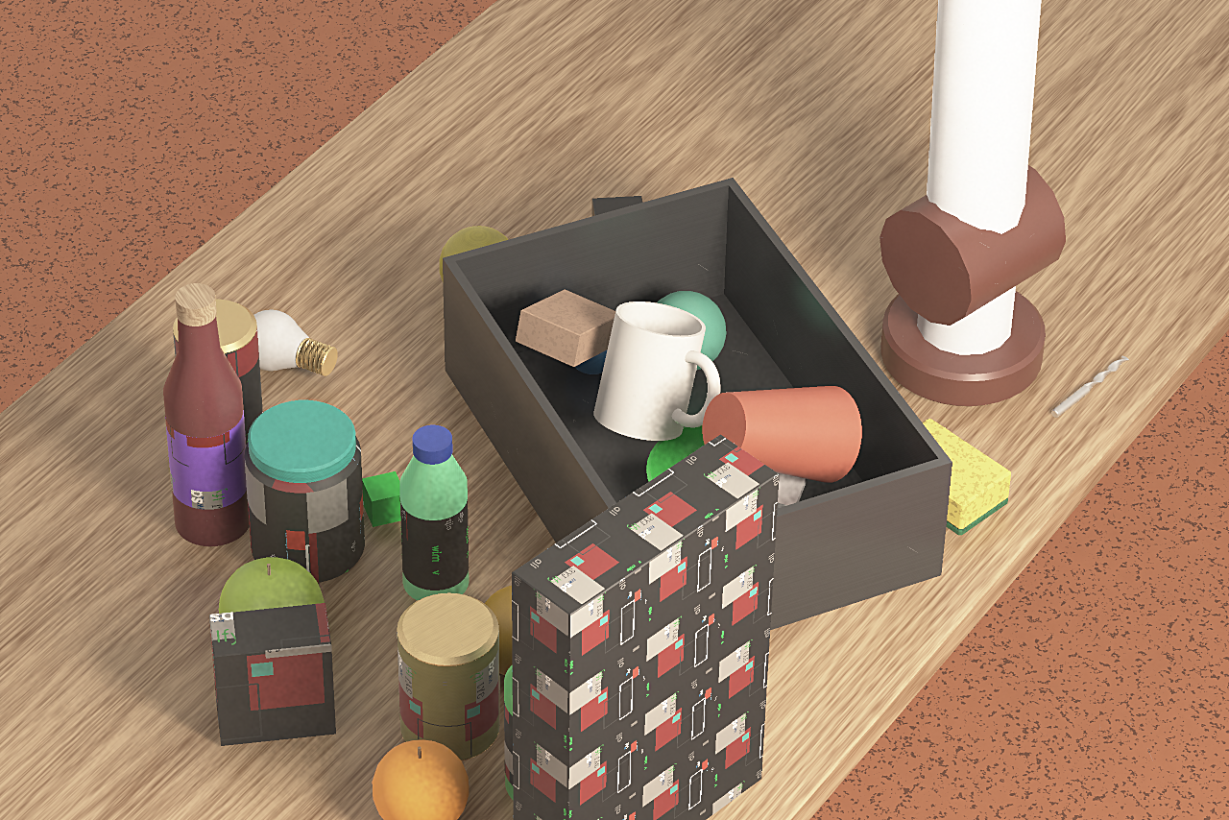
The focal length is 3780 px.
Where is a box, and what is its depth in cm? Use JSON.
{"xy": [273, 674], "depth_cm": 275.6}
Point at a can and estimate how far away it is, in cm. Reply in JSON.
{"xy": [449, 673], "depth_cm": 272.2}
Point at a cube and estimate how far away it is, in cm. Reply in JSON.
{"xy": [382, 498], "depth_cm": 296.0}
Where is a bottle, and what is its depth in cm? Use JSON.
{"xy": [204, 427], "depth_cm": 287.3}
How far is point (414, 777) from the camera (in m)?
2.695
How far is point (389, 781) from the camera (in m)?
2.700
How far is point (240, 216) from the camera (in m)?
3.264
